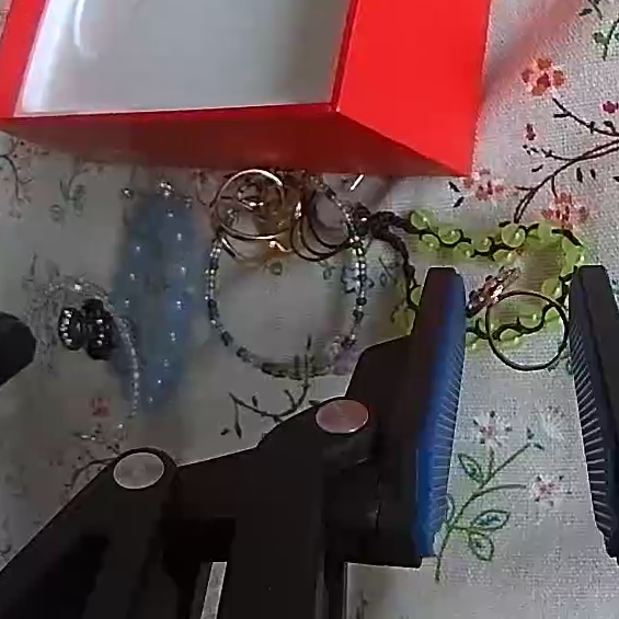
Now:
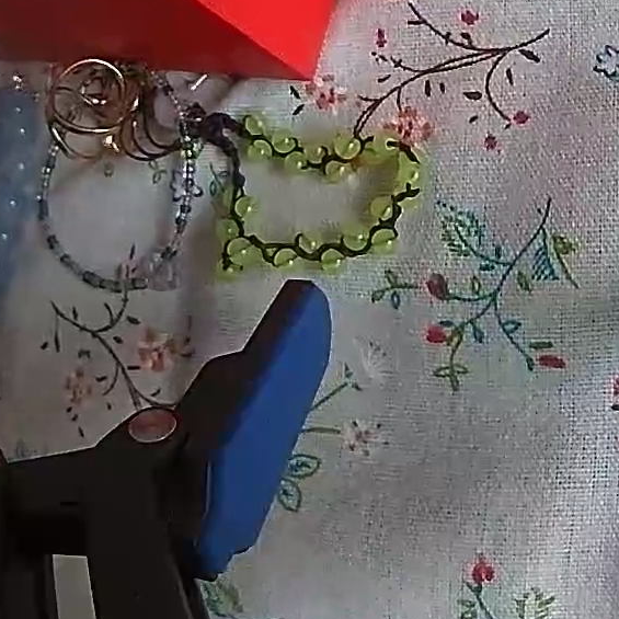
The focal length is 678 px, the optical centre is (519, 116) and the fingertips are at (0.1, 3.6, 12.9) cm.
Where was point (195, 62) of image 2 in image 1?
[354, 168]
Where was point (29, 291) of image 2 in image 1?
[204, 384]
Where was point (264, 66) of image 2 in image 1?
[423, 168]
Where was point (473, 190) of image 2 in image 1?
out of view
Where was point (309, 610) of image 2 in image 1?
out of view
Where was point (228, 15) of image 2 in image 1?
[394, 135]
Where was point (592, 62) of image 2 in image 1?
out of view
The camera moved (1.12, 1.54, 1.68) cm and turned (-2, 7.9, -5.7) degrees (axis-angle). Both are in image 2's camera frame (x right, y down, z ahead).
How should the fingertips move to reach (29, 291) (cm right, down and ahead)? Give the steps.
In image 1: (204, 384)
Lens distortion: too large to triangulate
Depth ~ 15.5 cm
Right of the camera ~ -14.3 cm
Down from the camera ~ 5.1 cm
Offset = (right, down, depth) - fingertips = (-14.3, 5.1, 15.5) - (0.1, 3.6, 12.9) = (-14.4, 1.5, 2.6) cm
If I closed now, would that point be between the fingertips? no
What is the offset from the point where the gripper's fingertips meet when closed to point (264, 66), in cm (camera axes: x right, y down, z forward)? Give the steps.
In image 1: (423, 168)
Lens distortion: noticeable, but triangulation still works here
Without the rotation = (423, 168) rotated by (2, -7.9, 5.7) degrees = (322, 131)
Shift in y = 131 - 66 = 65 px
Pixels from centre = 131 - 116 = 15 px
Depth = (focal length * move down - pixels from centre * move ahead) / shift = (678 * 1.54 - 15 * 1.68) / 65 = (1044.12 - 25.2) / 65 = 1018.92 / 65 = 15.7 cm
Right of the camera ~ -6.2 cm
Down from the camera ~ -1.2 cm
Offset = (right, down, depth) - fingertips = (-6.2, -1.2, 15.7) - (0.1, 3.6, 12.9) = (-6.3, -4.8, 2.8) cm
If I closed now, would that point be between the fingertips? no
